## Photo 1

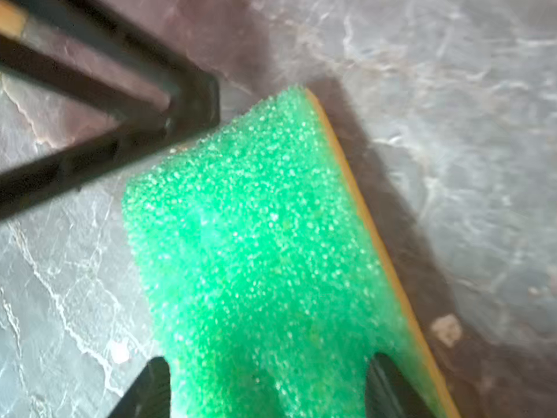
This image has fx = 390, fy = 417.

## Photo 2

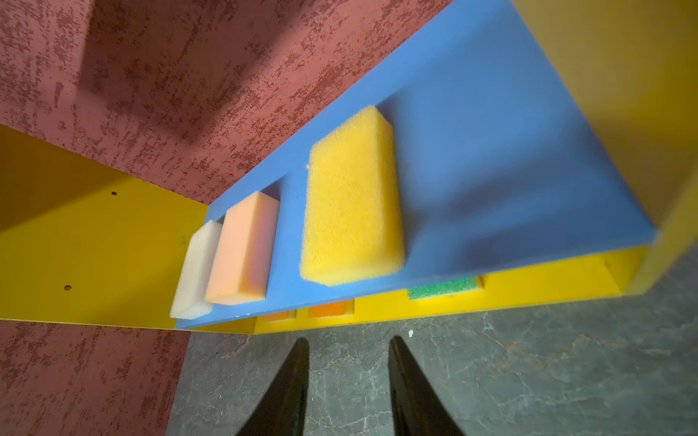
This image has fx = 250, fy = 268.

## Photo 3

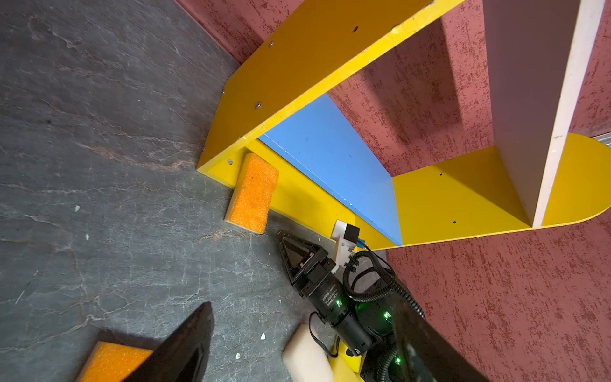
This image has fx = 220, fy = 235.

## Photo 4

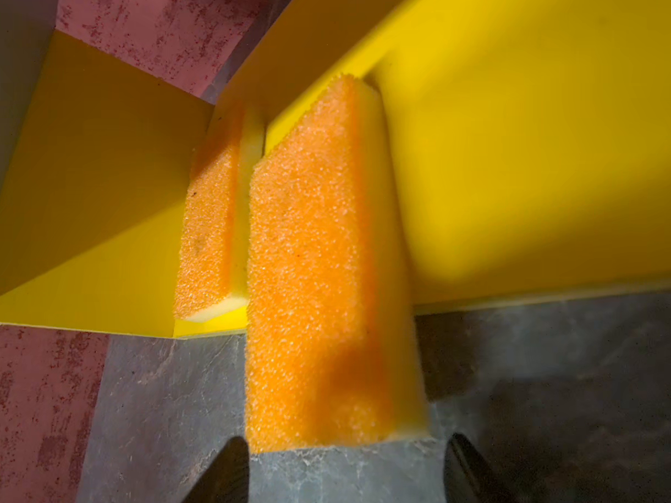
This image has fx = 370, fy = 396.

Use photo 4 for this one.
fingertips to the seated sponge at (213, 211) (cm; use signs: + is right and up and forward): [-7.1, 0.7, 14.0]
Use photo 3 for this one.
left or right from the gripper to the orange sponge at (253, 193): left
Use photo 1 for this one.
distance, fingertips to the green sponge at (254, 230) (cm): 3.7
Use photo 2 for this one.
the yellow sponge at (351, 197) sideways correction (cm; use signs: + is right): 0.7
